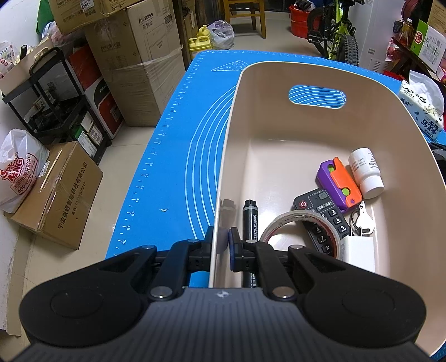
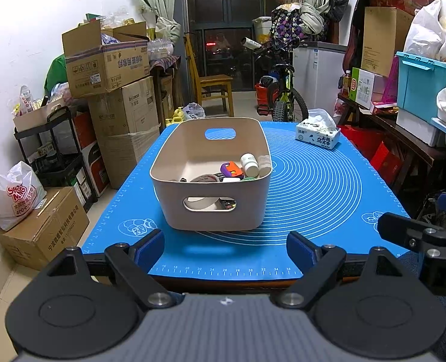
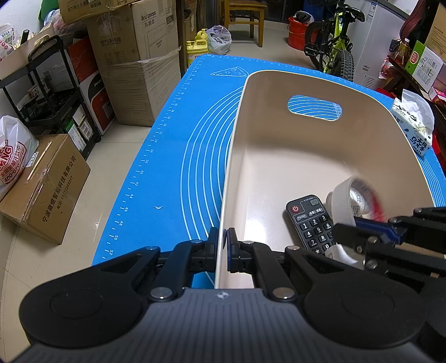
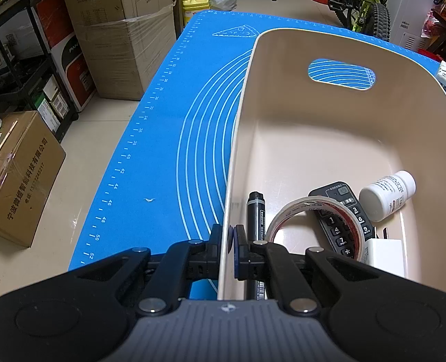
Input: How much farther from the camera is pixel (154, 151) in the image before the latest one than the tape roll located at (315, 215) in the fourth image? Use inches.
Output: 2.5 inches
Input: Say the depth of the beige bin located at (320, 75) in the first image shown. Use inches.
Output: 8.3 inches
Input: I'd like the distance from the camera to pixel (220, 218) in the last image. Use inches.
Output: 9.6 inches
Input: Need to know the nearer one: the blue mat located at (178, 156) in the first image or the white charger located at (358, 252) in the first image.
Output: the white charger
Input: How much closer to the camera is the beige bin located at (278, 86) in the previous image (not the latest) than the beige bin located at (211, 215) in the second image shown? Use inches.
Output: 5.0 inches
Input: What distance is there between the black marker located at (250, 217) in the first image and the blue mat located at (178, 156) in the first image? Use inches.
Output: 5.6 inches
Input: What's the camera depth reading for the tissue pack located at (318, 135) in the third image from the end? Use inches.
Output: 25.9 inches
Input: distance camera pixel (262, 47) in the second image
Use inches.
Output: 54.9 inches
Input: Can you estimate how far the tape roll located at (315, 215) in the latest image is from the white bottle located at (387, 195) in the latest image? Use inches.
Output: 3.0 inches
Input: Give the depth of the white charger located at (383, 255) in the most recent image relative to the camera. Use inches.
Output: 6.8 inches
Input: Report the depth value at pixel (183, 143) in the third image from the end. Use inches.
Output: 22.7 inches
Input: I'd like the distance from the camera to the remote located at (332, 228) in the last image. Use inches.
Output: 8.4 inches
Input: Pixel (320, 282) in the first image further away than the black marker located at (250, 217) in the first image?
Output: no
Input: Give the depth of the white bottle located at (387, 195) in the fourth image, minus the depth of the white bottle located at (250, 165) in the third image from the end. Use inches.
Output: -12.3 inches
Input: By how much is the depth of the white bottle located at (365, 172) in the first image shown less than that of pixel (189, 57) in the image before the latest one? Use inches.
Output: 38.2 inches
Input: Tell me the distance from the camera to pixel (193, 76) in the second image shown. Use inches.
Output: 82.9 inches
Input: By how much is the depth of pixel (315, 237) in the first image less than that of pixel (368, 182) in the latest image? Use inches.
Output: 2.4 inches
